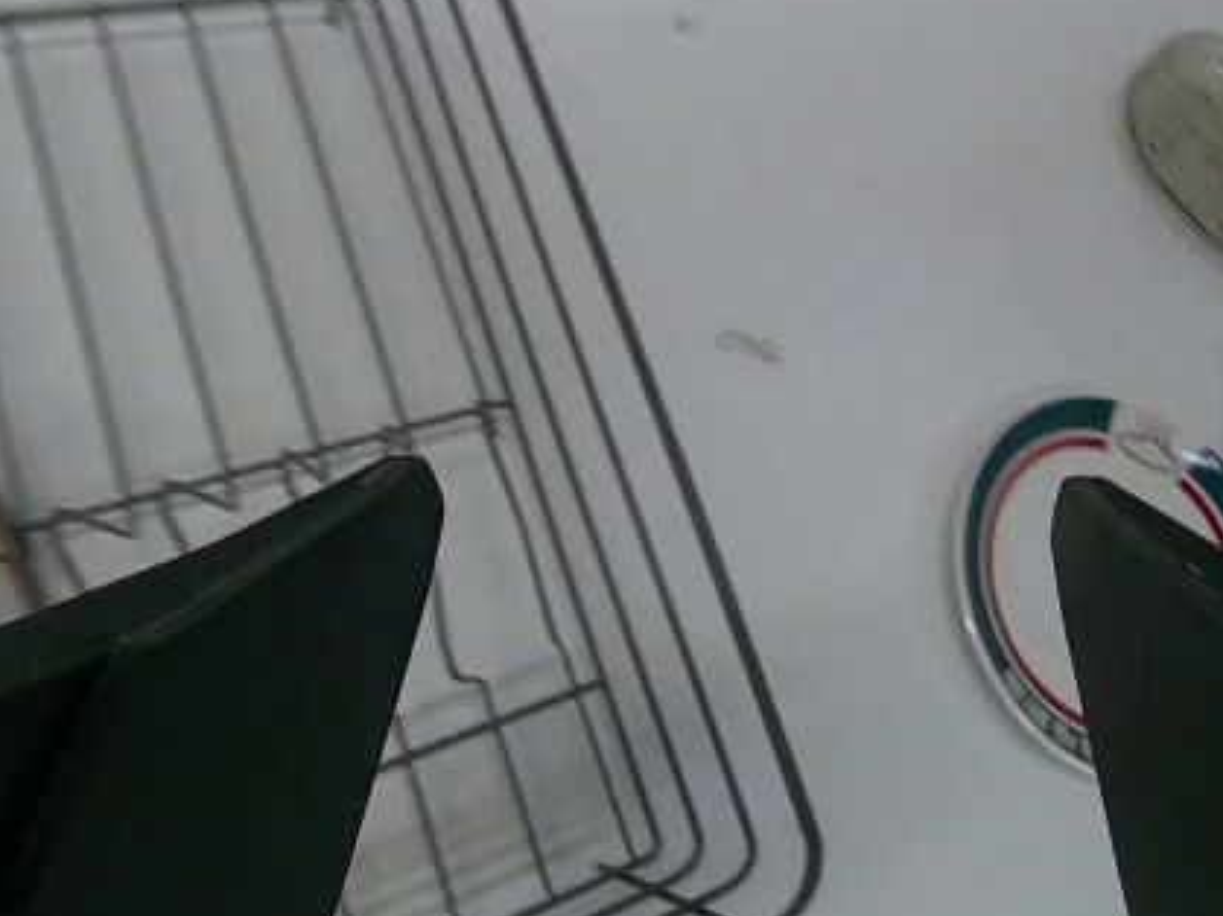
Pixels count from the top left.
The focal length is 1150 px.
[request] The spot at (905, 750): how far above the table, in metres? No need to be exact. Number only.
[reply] 0.00
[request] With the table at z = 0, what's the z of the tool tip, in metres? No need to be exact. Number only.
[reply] 0.30
